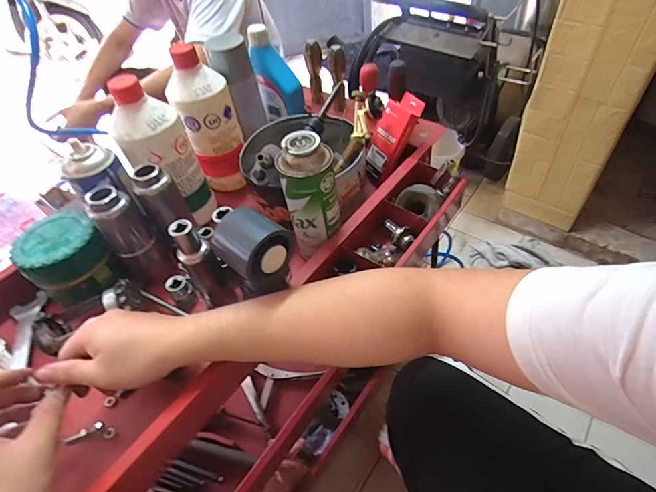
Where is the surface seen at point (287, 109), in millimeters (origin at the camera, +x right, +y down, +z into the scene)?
(-71, -242, 685)

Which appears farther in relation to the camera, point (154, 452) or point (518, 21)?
point (518, 21)

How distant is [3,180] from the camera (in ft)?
5.64

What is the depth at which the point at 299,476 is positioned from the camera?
84.6cm

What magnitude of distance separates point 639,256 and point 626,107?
1.786 ft

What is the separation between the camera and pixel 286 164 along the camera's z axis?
431 millimetres

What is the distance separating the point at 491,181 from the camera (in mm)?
1647

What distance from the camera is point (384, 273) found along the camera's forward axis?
0.38 m

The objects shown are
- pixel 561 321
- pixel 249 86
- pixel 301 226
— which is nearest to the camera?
pixel 561 321

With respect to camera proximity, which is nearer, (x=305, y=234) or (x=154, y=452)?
(x=305, y=234)

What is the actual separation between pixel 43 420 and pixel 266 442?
15.79 inches

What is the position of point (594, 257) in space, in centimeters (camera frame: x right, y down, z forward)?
(94.5, 3.9, 129.4)

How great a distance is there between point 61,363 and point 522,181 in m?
1.35

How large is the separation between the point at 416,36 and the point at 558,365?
1.23 metres

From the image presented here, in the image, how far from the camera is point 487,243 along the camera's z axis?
52.24 inches

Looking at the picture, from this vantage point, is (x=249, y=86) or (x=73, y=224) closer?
(x=73, y=224)

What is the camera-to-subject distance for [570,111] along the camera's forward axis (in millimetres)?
1049

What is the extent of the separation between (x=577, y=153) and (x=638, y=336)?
3.690 ft

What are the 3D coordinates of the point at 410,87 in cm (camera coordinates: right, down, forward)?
(32.9, -62.1, 148.2)

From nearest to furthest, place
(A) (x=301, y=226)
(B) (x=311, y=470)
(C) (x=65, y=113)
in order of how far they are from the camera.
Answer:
(A) (x=301, y=226) → (B) (x=311, y=470) → (C) (x=65, y=113)

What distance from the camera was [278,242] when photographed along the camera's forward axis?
0.37 m

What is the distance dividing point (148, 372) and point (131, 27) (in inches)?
58.04

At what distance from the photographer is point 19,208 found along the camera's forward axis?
1.59m
